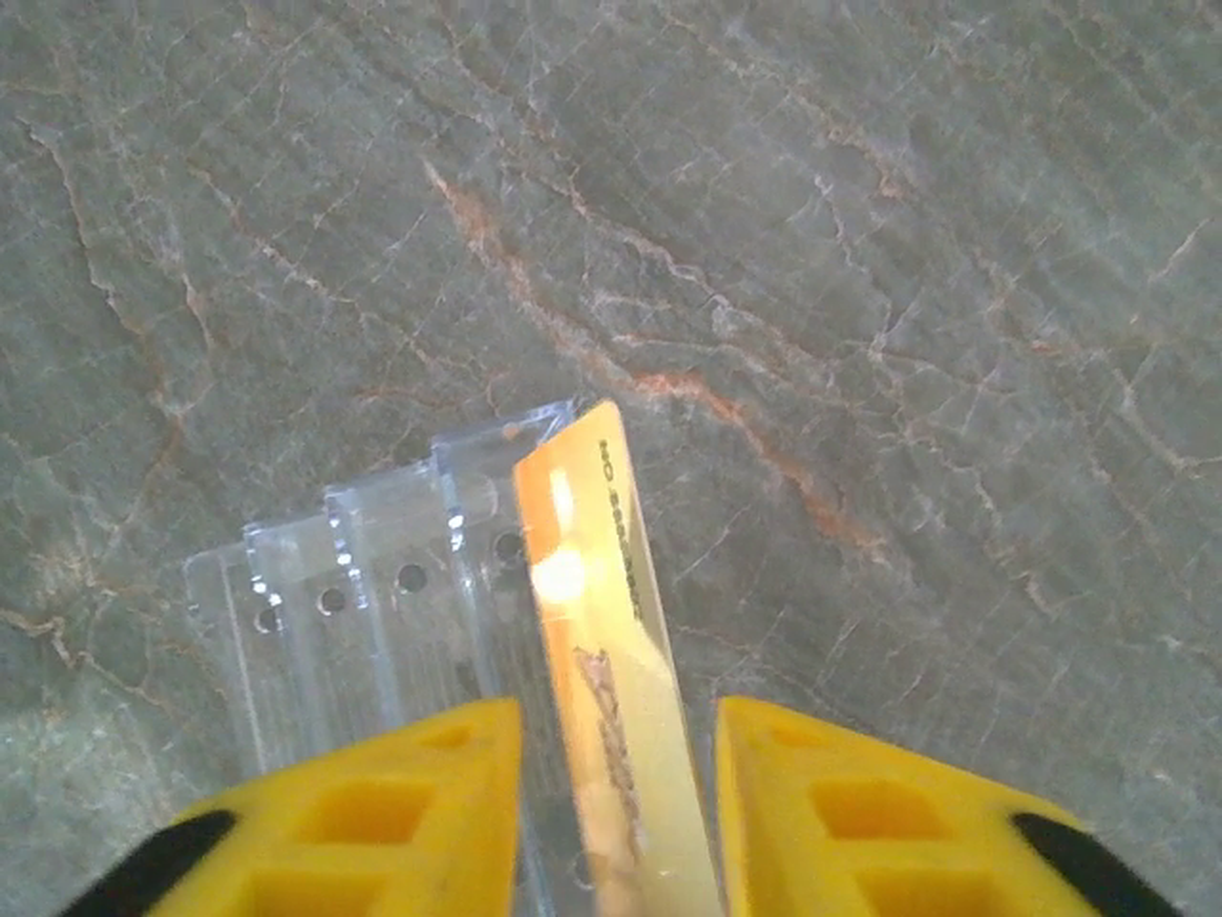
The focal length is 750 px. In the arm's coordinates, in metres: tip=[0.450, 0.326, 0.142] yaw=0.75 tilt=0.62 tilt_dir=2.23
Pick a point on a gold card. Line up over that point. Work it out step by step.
Gold card: pixel (602, 633)
Going straight down, the gripper lands at: (612, 706)
Error right in the picture ≈ -0.002 m
Error up in the picture ≈ 0.010 m
Picture right, in the arm's axes = (cos(yaw), sin(yaw)) = (cos(0.75), sin(0.75)) = (0.732, 0.682)
Picture up, in the arm's axes = (-sin(yaw), cos(yaw)) = (-0.682, 0.732)
Move = error right × picture right + error up × picture up = -0.002 × (0.732, 0.682) + 0.010 × (-0.682, 0.732) = (-0.008, 0.006) m
Goal = tip + move = (0.450, 0.326) + (-0.008, 0.006) = (0.442, 0.332) m
Distance to move = √((-0.008)² + 0.006²) = 0.010 m
Lined up to begin with (within 0.02 m)? 0.010 < 0.02, so yes
